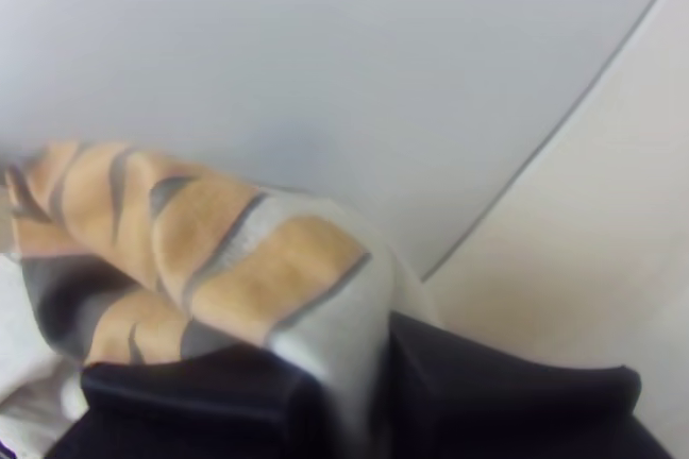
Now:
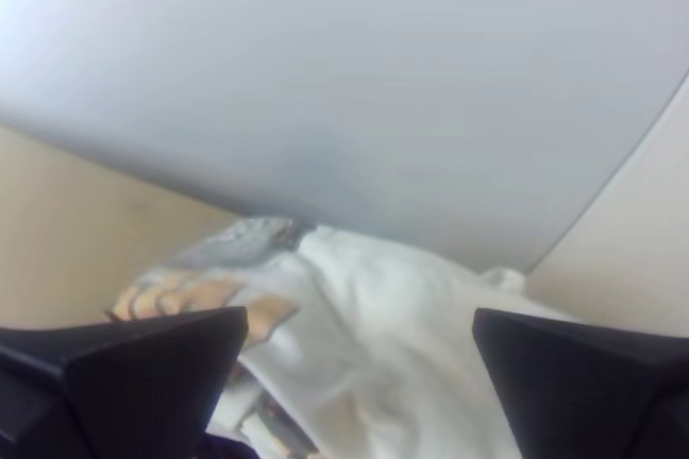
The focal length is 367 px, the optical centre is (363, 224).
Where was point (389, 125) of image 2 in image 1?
[230, 118]
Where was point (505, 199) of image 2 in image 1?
[384, 199]
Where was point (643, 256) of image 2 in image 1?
[563, 266]
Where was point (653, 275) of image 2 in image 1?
[574, 289]
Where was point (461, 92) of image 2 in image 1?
[310, 75]
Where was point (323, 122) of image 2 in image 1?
[161, 119]
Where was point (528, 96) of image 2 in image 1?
[399, 75]
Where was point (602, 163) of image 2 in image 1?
[509, 155]
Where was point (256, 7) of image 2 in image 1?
[92, 3]
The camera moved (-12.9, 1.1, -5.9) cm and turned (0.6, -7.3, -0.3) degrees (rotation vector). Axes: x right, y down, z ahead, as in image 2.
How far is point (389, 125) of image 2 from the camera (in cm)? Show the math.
In image 1: (230, 118)
Lens distortion: too large to triangulate
Depth by eye ≈ 44.6 cm
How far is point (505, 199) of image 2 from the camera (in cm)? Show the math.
In image 1: (384, 199)
Lens distortion: too large to triangulate
Depth by eye ≈ 52.9 cm
